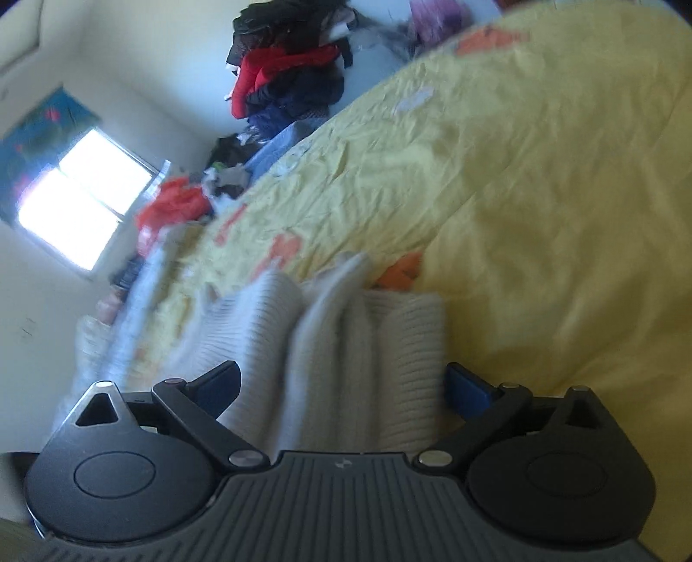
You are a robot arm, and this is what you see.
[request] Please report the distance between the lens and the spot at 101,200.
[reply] 193.5 centimetres
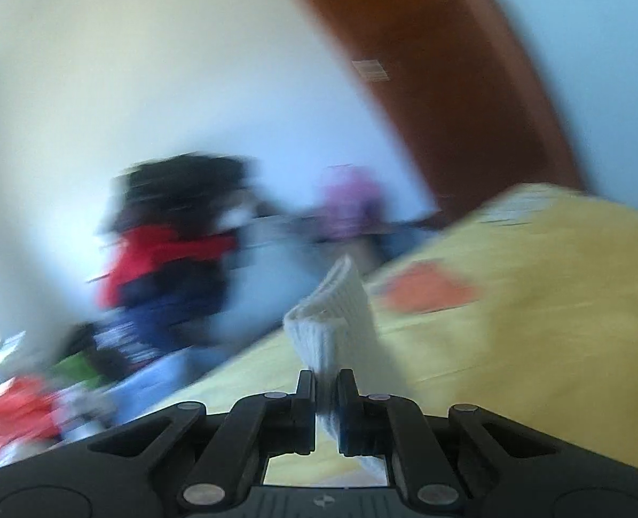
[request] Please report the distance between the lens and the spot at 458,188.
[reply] 209.2 centimetres
